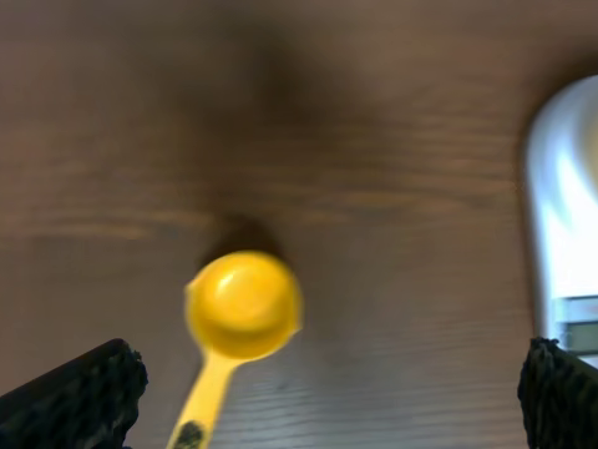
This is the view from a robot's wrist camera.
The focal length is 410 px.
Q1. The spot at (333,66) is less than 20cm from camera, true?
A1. No.

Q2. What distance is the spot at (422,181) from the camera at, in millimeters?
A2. 290mm.

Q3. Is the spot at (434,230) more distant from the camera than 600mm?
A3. No.

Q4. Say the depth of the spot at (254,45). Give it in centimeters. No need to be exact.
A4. 30cm.

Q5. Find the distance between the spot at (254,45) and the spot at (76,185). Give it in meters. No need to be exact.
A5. 0.16m.

